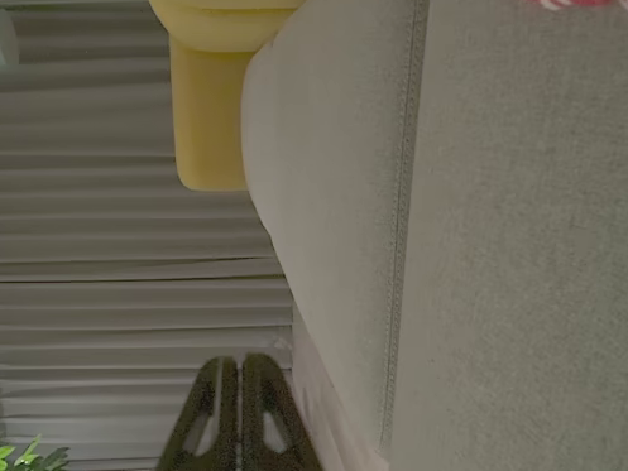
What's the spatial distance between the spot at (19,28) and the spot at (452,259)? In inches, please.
Roughly 145.4 in.

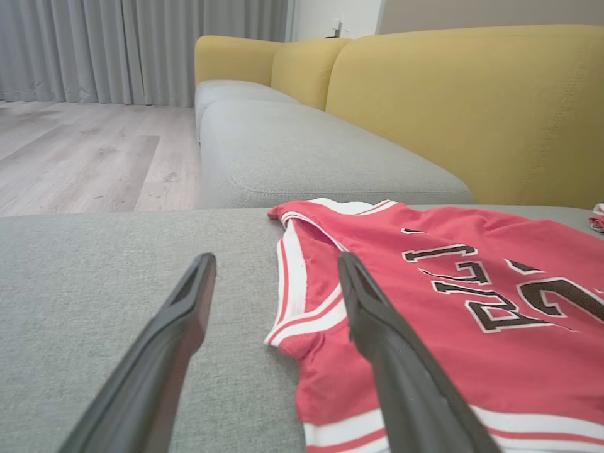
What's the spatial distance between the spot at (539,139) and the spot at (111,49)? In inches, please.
Roughly 136.9 in.

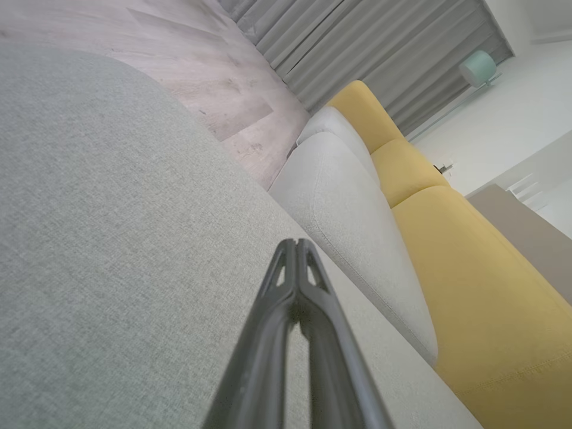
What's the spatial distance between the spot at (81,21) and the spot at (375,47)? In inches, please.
Roughly 115.5 in.

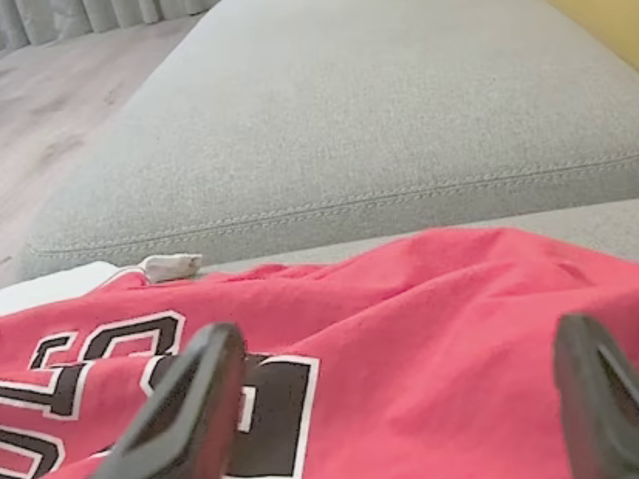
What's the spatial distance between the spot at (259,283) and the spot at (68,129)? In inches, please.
Roughly 81.0 in.

